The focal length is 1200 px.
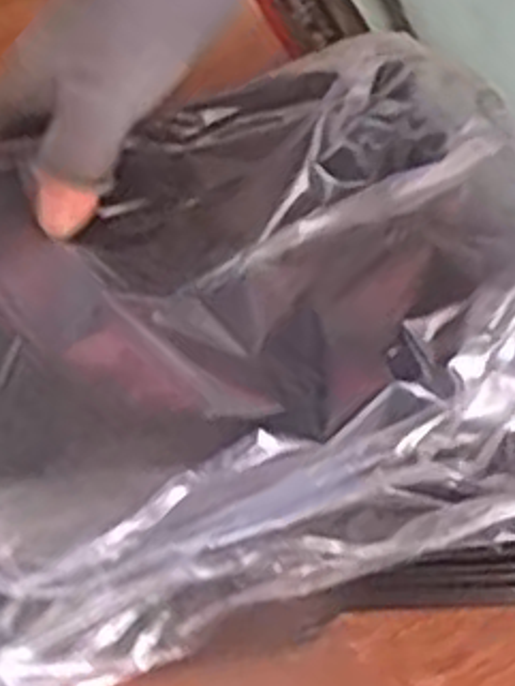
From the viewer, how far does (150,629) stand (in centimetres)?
35.4

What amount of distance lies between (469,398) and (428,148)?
10.5 centimetres

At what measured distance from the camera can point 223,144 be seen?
0.453 meters

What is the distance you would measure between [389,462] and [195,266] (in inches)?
4.07

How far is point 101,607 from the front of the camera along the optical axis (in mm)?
356

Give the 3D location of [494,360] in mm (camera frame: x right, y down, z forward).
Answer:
(79, 6, 402)

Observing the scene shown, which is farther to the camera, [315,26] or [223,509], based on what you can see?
[315,26]

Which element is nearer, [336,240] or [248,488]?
[248,488]

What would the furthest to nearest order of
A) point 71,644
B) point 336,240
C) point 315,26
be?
1. point 315,26
2. point 336,240
3. point 71,644

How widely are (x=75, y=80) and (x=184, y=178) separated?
6.2 cm

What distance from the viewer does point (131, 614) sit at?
35.7 centimetres

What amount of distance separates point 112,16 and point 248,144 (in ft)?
0.231

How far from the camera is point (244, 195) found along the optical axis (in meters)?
0.444

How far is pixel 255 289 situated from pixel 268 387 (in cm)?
4.5

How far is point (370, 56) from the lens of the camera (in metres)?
0.453

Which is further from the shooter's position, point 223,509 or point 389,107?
point 389,107

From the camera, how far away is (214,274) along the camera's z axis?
1.358 feet

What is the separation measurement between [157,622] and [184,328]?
0.096m

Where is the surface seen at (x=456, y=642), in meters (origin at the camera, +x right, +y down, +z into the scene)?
(0.080, 0.121, 0.480)

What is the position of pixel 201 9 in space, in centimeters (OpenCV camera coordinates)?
(-1.9, -11.5, 42.3)

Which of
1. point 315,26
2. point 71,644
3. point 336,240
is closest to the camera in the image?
point 71,644

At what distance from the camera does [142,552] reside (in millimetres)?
355

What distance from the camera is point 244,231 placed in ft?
1.442
